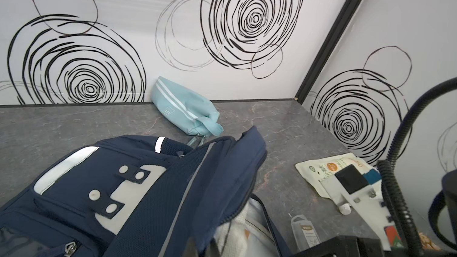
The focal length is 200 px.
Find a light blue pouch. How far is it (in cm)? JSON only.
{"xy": [184, 107], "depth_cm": 54.0}
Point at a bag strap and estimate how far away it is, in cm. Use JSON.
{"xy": [214, 128], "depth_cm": 48.7}
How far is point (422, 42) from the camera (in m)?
0.51
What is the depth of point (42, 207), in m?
0.28
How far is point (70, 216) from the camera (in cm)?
27.5
